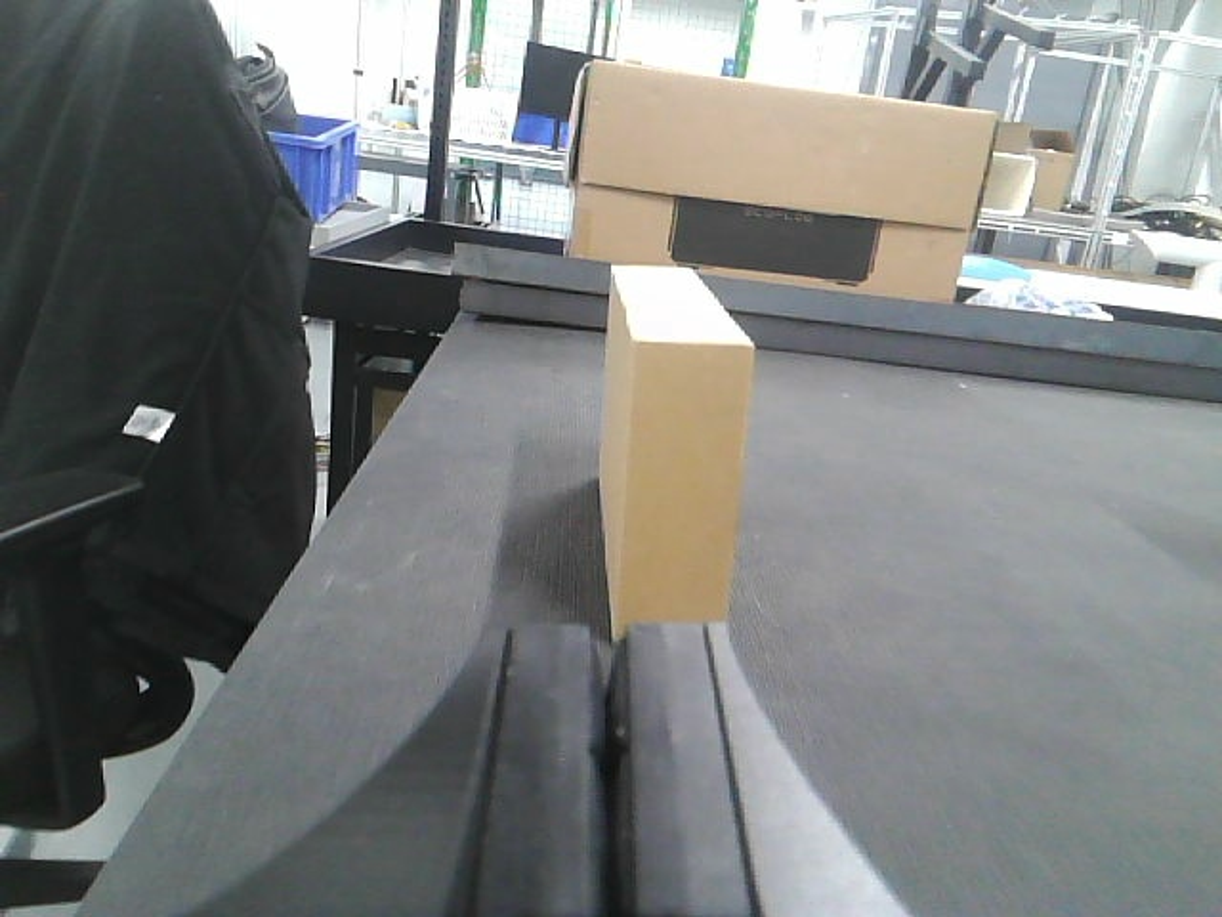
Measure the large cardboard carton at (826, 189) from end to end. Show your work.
Real size ≈ 45.0 cm
Endpoints: (570, 156), (977, 209)
Size in pixels = sqrt((977 - 570)^2 + (209 - 156)^2) = 410 px
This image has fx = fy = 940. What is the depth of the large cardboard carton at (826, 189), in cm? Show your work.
Depth = focal length * real size / size in pixels = 940 * 45.0 / 410 = 103.2 cm
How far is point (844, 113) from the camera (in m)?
0.989
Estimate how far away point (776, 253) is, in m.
1.046
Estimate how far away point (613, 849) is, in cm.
7.6
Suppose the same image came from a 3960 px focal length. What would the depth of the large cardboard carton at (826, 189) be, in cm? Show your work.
Depth = focal length * real size / size in pixels = 3960 * 45.0 / 410 = 434.6 cm
